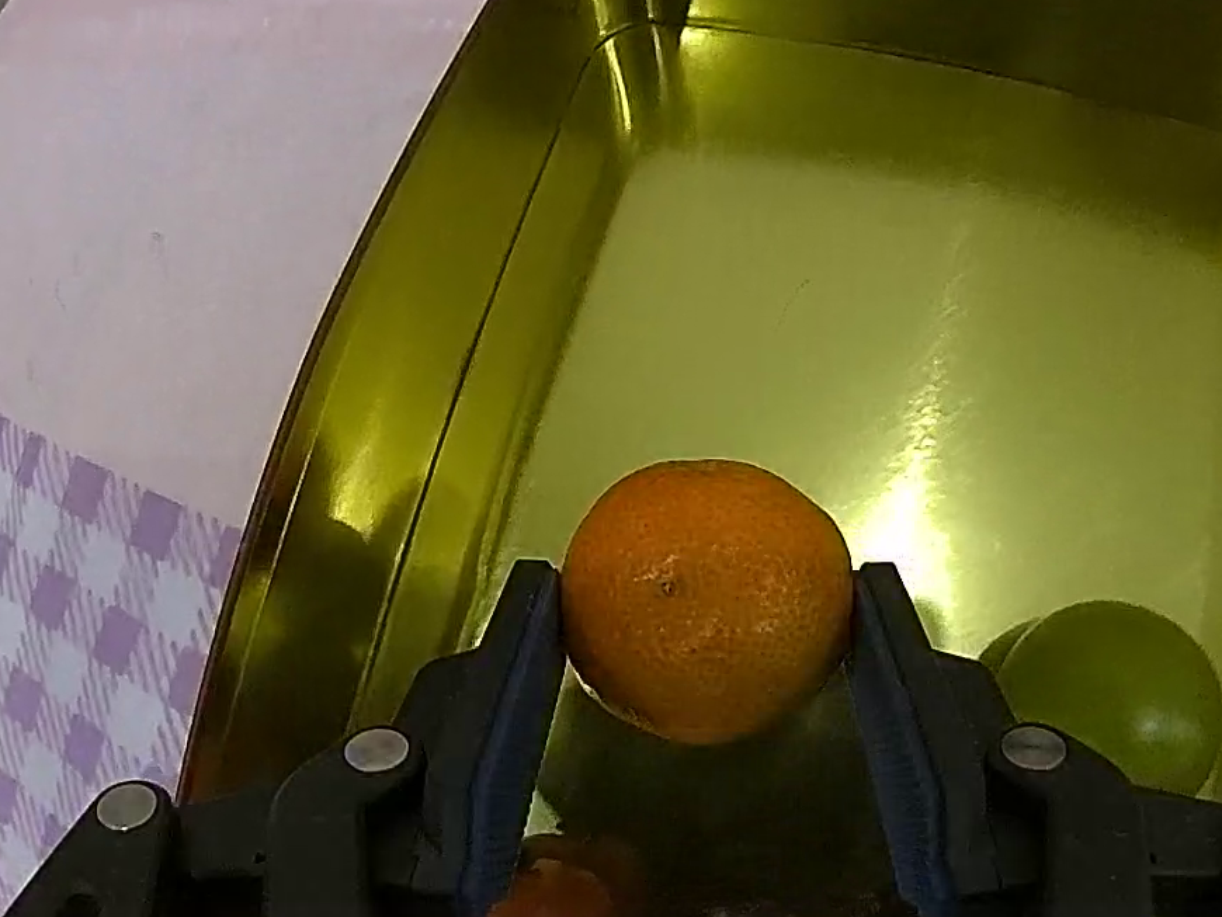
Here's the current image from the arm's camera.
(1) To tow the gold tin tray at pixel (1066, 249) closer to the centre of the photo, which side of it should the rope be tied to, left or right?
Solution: Left
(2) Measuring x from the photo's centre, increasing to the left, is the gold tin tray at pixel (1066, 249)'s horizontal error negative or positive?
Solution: Negative
